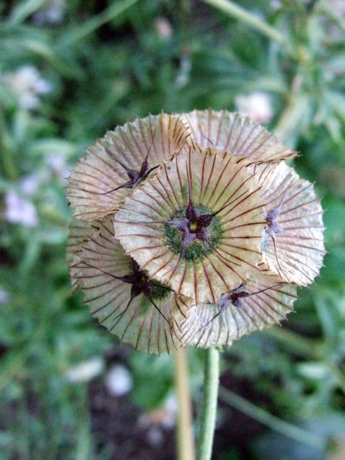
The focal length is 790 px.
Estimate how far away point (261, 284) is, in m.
0.094
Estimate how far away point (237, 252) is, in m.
0.086
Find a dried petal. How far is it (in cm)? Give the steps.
Position in the image: (171, 232)
Edge pixels: (171, 285), (225, 154)
Span in the image = sqrt((225 - 171)^2 + (285 - 154)^2) = 142 px
Real span ≈ 1.6 cm
Distance from the camera = focal length * real span / span in the image = 790 * 1.6 / 142 = 8.9 cm
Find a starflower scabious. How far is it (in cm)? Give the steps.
Position in the image: (191, 230)
Edge pixels: (69, 238), (321, 222)
Span in the image = sqrt((321 - 69)^2 + (238 - 222)^2) = 253 px
Real span ≈ 2.9 cm
Distance from the camera = focal length * real span / span in the image = 790 * 2.9 / 253 = 9.1 cm
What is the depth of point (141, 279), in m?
0.090
